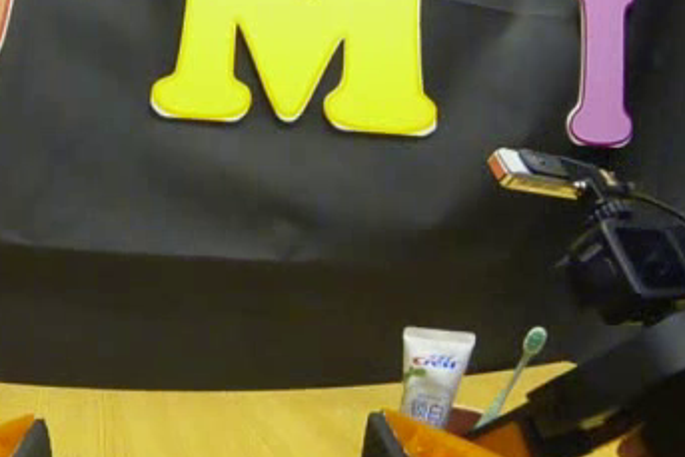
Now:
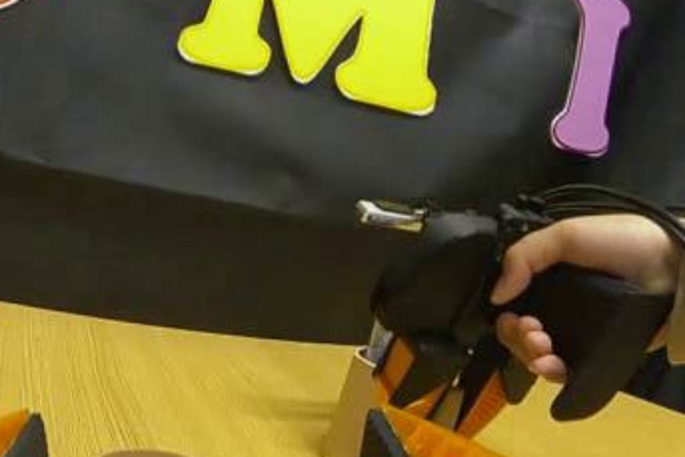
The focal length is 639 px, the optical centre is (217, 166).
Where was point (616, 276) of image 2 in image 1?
moved
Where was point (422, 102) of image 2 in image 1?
[422, 122]
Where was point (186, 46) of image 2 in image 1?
[160, 100]
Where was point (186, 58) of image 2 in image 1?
[162, 113]
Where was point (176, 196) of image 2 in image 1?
[174, 257]
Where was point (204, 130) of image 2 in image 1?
[191, 187]
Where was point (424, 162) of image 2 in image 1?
[432, 186]
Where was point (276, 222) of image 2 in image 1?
[285, 270]
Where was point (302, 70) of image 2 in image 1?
[287, 108]
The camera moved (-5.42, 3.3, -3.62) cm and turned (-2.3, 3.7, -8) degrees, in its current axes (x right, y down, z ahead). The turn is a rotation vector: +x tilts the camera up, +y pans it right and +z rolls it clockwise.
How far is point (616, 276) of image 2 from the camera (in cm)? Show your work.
Match in image 1: it moved, so can't triangulate
Estimated depth ~ 27.1 cm
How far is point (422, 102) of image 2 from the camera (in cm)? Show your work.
Match in image 1: (422, 122)
Lens distortion: too large to triangulate
Estimated depth ~ 77.4 cm
